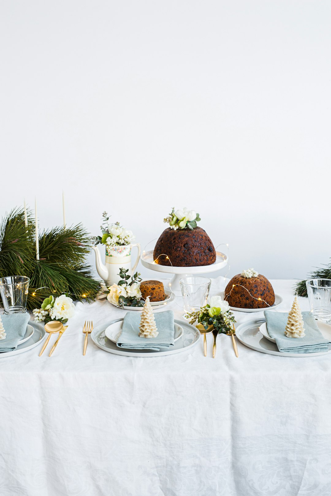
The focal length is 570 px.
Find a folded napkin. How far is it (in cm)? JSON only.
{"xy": [147, 343], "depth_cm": 144.6}
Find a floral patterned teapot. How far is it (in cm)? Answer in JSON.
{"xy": [115, 251], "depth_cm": 194.7}
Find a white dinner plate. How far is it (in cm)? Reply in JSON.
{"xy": [177, 347], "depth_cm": 147.1}
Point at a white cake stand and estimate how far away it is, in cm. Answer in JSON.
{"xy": [183, 270], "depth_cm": 180.0}
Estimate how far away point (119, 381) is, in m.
1.379
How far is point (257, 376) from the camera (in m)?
1.379
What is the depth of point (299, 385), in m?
1.378
